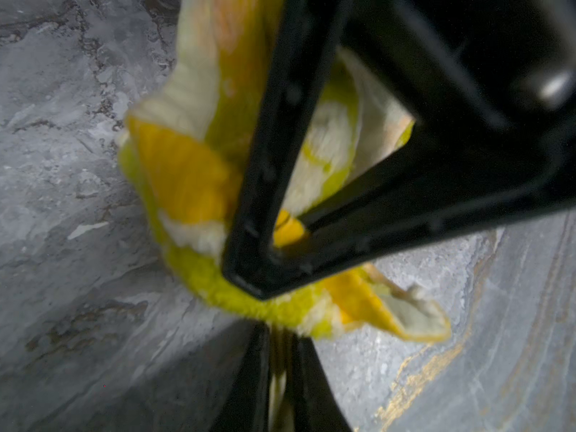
What's the range from the camera to the spot at <116, 320>?
Options: 92 mm | 63 mm | 43 mm | 29 mm
Answer: 92 mm
Range to the spot at <197, 340>?
Options: 170 mm | 94 mm
Answer: 94 mm
Which object, the spot at <487, 263> or the spot at <281, 402>, has more distance to the camera?
Options: the spot at <487, 263> | the spot at <281, 402>
Answer: the spot at <487, 263>
What's the range from the camera to the spot at <122, 386>?
Options: 87 mm | 183 mm | 389 mm | 41 mm
Answer: 87 mm
Find out if the spot at <301, 304> is farther than 50 mm from the camera
Options: Yes | No
Answer: Yes
Check: the spot at <282, 392> nearer than 40 mm to camera?
Options: Yes | No
Answer: No
